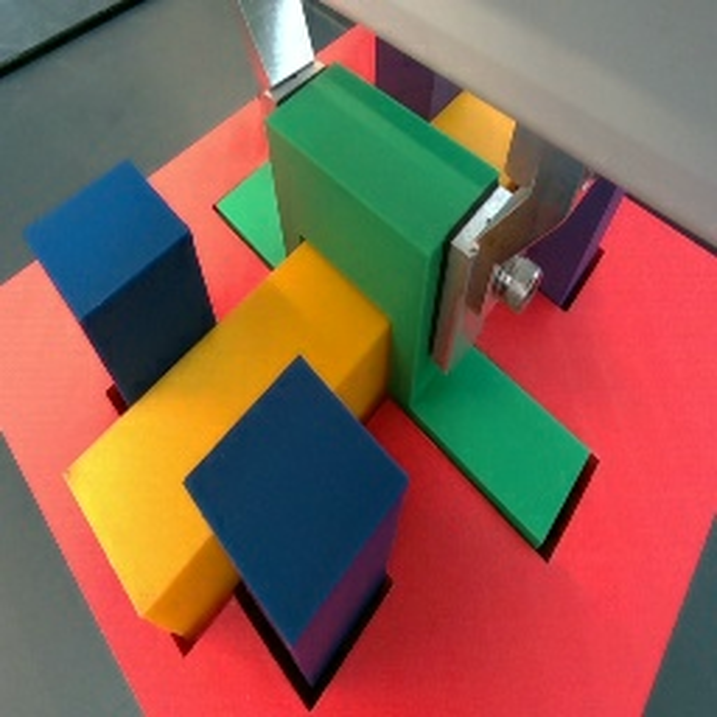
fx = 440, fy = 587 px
**Tell me how far into the scene point <583, 127> sits, measured from the camera. Tell me briefly.**
It's roughly 6.7 centimetres from the lens.

**How far off is point <429, 617> from whoever took this picture? Tell me briefly.**
Depth: 12.0 centimetres.

**In this picture, how far from the camera is point <365, 298>? Tell me briefly.**
12.8 centimetres, roughly.

